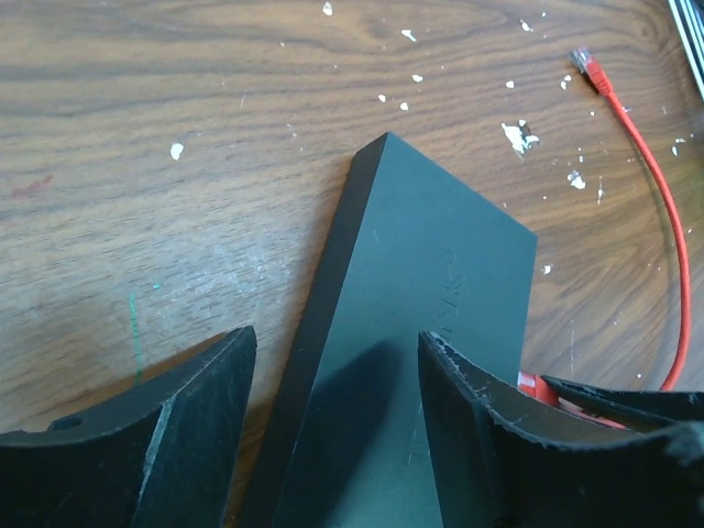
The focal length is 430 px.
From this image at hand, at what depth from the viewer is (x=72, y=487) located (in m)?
0.053

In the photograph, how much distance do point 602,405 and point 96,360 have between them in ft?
0.670

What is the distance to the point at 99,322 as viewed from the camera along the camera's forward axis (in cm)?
13.0

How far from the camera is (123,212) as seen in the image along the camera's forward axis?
13.8 cm

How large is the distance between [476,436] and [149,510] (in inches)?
2.29

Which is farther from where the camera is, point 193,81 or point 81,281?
point 193,81

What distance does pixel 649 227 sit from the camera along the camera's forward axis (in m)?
0.344

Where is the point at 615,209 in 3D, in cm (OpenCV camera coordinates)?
(19.1, -4.3, 31.7)

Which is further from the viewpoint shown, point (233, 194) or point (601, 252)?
point (601, 252)

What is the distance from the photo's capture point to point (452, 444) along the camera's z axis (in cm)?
9.6

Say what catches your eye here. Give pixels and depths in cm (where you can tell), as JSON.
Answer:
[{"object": "loose red plug", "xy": [591, 67], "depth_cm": 32.4}, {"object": "red cable", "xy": [680, 244]}]

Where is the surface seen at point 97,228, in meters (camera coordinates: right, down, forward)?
(-0.082, -0.012, 0.133)

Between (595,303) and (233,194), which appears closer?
(233,194)

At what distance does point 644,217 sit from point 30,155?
392 millimetres

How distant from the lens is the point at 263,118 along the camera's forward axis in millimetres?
170

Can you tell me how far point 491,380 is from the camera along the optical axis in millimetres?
97

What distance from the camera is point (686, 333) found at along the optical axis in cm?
33.7

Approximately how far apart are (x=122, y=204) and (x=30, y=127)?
3.3cm
